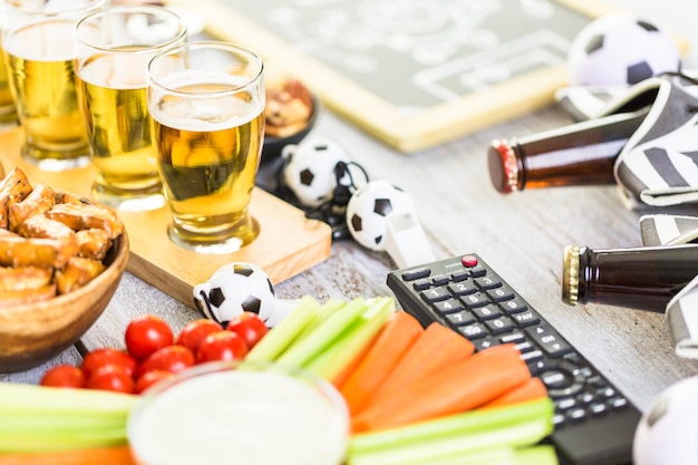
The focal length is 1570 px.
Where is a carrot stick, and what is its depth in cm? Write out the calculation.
Location: (447, 389)
Opposite edges: (351, 425), (523, 362)
Size in pixels = √((523 - 351)² + (425 - 362)²) = 183 px
Real size ≈ 8.0 cm
Depth = focal length × real size / size in pixels = 1570 × 8.0 / 183 = 68.6 cm
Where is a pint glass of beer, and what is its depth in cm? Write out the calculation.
Location: (207, 141)
Opposite edges: (203, 42), (214, 252)
Size in pixels = √((214 - 203)² + (252 - 42)²) = 210 px
Real size ≈ 11.0 cm
Depth = focal length × real size / size in pixels = 1570 × 11.0 / 210 = 82.2 cm
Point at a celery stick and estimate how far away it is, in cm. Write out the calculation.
Location: (455, 425)
Opposite edges: (350, 445), (553, 407)
Size in pixels = √((553 - 350)² + (445 - 407)²) = 207 px
Real size ≈ 8.7 cm
Depth = focal length × real size / size in pixels = 1570 × 8.7 / 207 = 66.0 cm
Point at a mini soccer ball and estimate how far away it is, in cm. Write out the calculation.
Location: (620, 52)
Opposite edges: (568, 57), (677, 47)
Size in pixels = √((677 - 568)² + (57 - 47)²) = 109 px
Real size ≈ 6.7 cm
Depth = focal length × real size / size in pixels = 1570 × 6.7 / 109 = 96.5 cm
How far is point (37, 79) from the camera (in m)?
0.88
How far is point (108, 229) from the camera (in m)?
0.74
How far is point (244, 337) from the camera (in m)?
0.73
